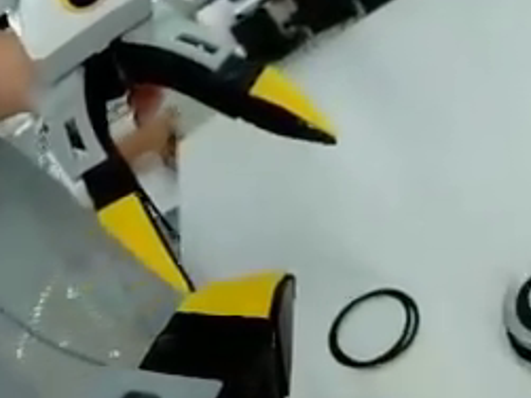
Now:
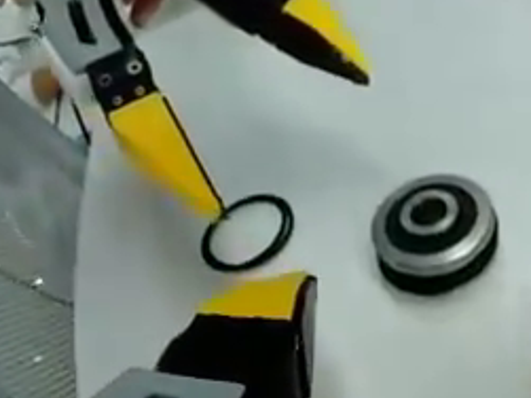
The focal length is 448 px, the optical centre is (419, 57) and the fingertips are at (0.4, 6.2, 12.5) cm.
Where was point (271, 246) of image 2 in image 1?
[400, 342]
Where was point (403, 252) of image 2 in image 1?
out of view
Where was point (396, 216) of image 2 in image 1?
[525, 299]
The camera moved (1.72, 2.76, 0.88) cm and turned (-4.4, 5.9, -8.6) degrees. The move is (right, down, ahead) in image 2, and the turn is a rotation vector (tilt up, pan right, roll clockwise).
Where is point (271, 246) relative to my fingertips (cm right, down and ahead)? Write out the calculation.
Same point in image 1: (400, 342)
Lens distortion: too large to triangulate
Estimated depth ≈ 16.4 cm
Right of the camera ≈ -6.0 cm
Down from the camera ≈ 7.7 cm
Offset = (right, down, depth) − fingertips = (-6.0, 7.7, 16.4) − (0.4, 6.2, 12.5) = (-6.4, 1.5, 3.9) cm
Between the fingers? no
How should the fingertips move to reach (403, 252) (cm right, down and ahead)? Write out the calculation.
Same point in image 1: out of view, so can't triangulate
Estimated depth ≈ 13.2 cm
Right of the camera ≈ -0.5 cm
Down from the camera ≈ 6.2 cm
Offset = (right, down, depth) − fingertips = (-0.5, 6.2, 13.2) − (0.4, 6.2, 12.5) = (-0.9, 0.0, 0.7) cm
Between the fingers? maybe
